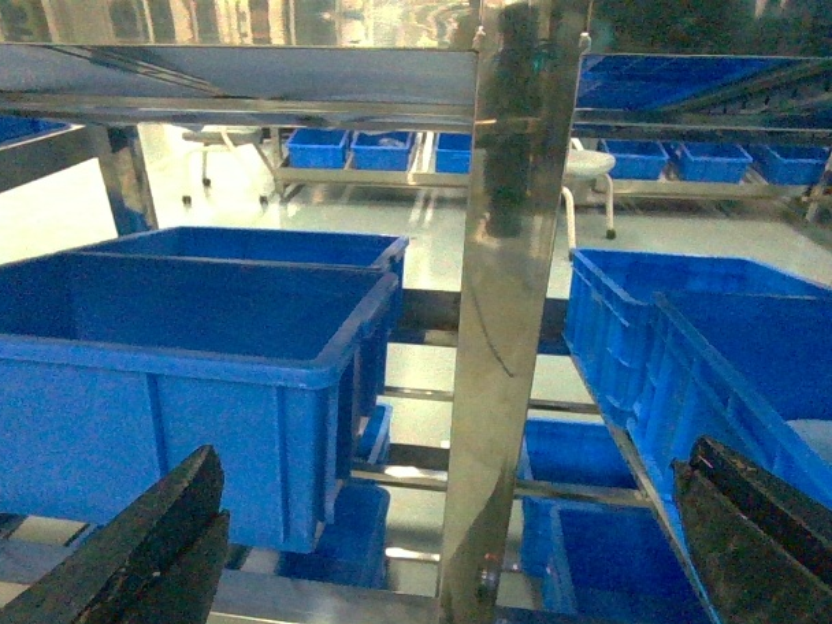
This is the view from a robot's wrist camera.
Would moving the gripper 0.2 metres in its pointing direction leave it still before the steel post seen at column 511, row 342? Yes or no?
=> No.
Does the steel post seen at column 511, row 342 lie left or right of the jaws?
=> Right, that's it.
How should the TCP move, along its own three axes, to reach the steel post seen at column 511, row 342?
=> Shift 0.042 metres right, 0.064 metres down and 0.150 metres forward.
